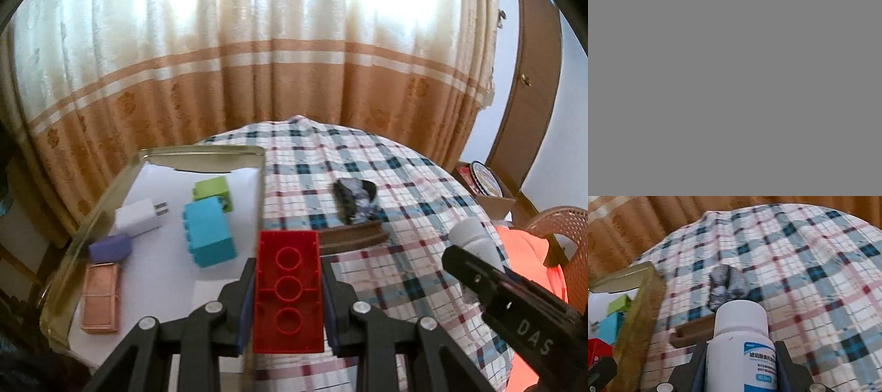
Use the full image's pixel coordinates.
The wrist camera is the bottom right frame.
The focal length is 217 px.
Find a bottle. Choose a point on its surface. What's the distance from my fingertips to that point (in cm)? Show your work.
Where the fingertips would meet: at (740, 351), depth ≈ 12.9 cm
Bottle: at (740, 359), depth ≈ 9.1 cm
Ahead = object depth - fingertip depth = 9.1 - 12.9 = -3.8 cm
Right of the fingertips ≈ 0.0 cm
Down from the fingertips ≈ -0.7 cm
Straight-line distance = √(ahead² + right² + down²) = √((-3.8)² + 0.0² + (-0.7)²) = 3.9 cm
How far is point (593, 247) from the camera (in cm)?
66.7
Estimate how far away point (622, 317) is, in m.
0.285
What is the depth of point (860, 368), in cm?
15.2
